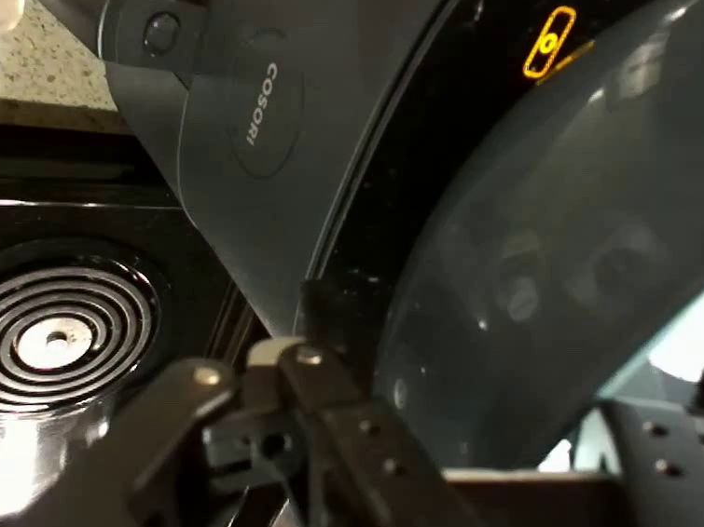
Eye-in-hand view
how far away is the lit yellow symbol seen at x=548, y=42 from the camera in this shot
1: 21.5 centimetres
2: 10.8 centimetres
Answer: 1
What is the distance between the camera and the spot at pixel x=241, y=50?
1: 26.2 centimetres
2: 47.9 centimetres
Answer: 1
Determine the distance from the spot at pixel x=241, y=50 to the lit yellow symbol seen at x=548, y=42.
1: 18.9 centimetres
2: 11.5 centimetres
Answer: 2
Estimate how far from the lens the spot at pixel x=297, y=76 is.
1: 6.9 centimetres
2: 3.8 centimetres
3: 23.2 centimetres
4: 12.7 centimetres
Answer: 3
